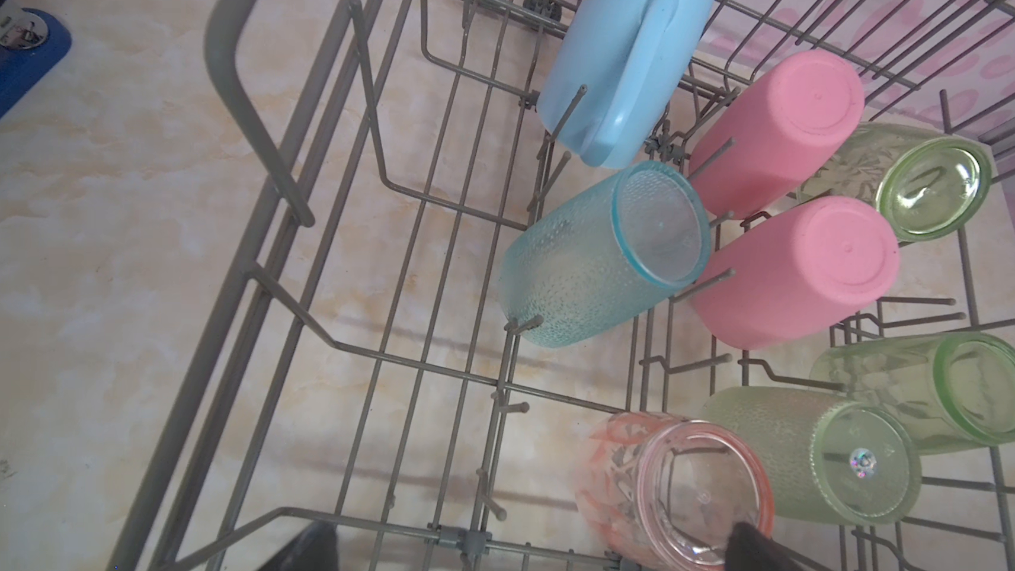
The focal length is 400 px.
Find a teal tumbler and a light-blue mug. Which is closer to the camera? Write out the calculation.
Teal tumbler: at (622, 246), depth ≈ 17.2 cm
Light-blue mug: at (634, 33), depth ≈ 21.8 cm
Compare the depths: 17.2 < 21.8
Answer: teal tumbler
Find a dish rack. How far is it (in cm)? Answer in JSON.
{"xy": [503, 1], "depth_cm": 33.7}
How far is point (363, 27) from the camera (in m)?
0.168
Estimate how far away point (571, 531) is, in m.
0.283
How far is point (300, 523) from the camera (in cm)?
24.4
